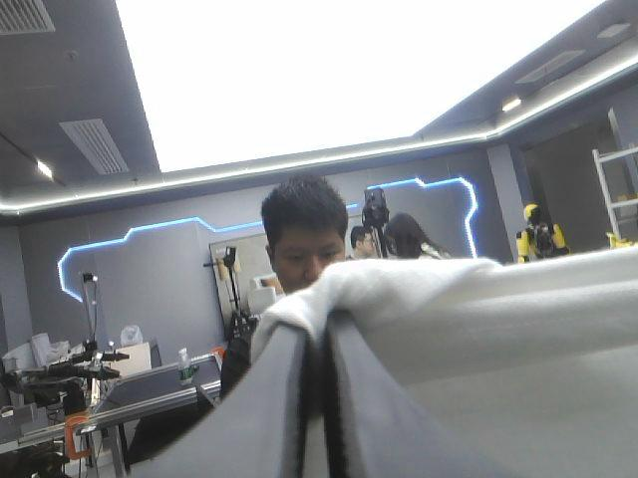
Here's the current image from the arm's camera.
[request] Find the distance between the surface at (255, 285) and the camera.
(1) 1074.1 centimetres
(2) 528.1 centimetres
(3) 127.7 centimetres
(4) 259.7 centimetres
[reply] 2
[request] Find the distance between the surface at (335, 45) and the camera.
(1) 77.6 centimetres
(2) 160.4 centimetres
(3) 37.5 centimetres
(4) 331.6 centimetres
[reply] 4
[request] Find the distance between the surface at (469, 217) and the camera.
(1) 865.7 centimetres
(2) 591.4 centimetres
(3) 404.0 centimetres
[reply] 2
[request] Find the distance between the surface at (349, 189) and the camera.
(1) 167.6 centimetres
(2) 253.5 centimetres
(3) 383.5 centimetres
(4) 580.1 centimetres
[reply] 4
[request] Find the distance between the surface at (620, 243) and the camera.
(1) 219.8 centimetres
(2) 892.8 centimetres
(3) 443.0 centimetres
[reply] 3
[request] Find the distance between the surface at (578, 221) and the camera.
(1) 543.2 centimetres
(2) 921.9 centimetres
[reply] 1
